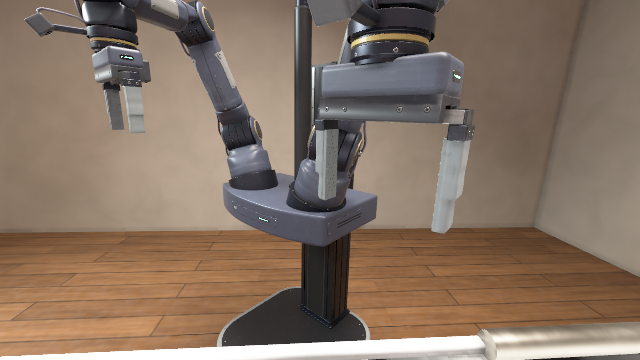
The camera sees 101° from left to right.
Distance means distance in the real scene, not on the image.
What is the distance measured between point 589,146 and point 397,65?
9.678 feet

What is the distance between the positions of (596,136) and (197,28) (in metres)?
2.930

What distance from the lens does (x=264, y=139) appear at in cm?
229.4

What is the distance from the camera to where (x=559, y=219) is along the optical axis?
2.435m

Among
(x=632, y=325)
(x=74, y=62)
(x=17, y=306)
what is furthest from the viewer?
(x=74, y=62)

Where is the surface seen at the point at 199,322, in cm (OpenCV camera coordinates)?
(-62.1, 73.5, 136.6)

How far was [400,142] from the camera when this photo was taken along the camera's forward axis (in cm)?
239.2

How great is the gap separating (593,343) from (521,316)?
147.1cm

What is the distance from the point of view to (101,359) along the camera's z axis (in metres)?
0.308

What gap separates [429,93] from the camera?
0.610 feet

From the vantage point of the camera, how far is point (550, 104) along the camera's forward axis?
2.415 metres

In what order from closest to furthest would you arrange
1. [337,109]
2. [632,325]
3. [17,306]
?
[337,109] → [632,325] → [17,306]

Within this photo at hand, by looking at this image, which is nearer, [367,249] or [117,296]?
[117,296]

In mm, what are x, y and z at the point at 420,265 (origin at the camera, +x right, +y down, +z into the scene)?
(738, 628, 1945)

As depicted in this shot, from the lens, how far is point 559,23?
2.256 m

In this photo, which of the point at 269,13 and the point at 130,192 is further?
the point at 130,192

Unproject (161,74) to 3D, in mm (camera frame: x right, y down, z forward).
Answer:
(-1266, -843, 2115)

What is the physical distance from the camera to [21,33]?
1979 mm

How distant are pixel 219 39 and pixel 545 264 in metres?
3.045

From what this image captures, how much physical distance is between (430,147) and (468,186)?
56.2 centimetres

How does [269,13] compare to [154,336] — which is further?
[269,13]

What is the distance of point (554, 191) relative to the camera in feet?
8.150

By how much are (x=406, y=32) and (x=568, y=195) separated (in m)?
3.057
